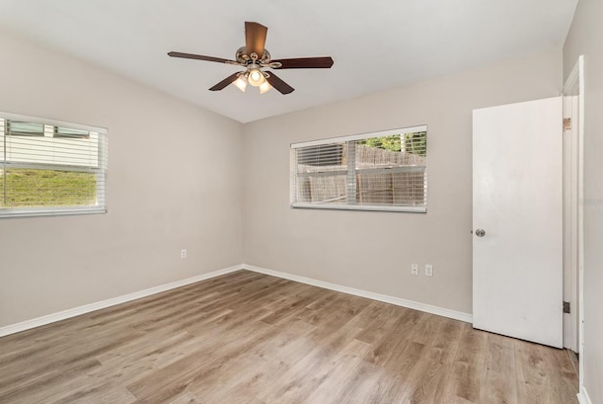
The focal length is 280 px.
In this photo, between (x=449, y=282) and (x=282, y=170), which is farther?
(x=282, y=170)

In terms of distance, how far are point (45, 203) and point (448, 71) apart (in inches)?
170

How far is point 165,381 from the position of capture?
1.95 metres

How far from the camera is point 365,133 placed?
3.54 meters

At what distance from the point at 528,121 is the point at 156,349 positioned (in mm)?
3701

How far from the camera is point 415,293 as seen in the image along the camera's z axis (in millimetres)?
3177

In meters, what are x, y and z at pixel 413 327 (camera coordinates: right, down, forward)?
(1.08, 1.21, 2.75)

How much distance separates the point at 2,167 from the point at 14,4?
4.62 ft

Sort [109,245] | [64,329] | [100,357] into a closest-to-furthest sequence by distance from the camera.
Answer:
[100,357] < [64,329] < [109,245]

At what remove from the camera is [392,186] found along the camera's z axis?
340 centimetres

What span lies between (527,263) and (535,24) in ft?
6.26

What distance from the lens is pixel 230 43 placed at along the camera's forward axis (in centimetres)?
263

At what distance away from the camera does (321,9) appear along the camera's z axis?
2.12 metres

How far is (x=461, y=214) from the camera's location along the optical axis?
289cm

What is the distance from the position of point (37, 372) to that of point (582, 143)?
4.08 m

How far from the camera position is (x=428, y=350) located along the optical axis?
235 centimetres

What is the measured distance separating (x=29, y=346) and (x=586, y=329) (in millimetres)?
4173

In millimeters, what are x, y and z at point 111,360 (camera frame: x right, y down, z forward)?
(-1494, 1237, 2196)

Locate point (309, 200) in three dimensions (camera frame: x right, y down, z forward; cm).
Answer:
(12, -3, 422)

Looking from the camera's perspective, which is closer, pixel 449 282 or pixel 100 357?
pixel 100 357

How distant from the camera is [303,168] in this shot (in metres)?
4.25

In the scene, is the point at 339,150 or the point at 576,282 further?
the point at 339,150

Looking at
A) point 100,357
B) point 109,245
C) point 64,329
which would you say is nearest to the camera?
point 100,357
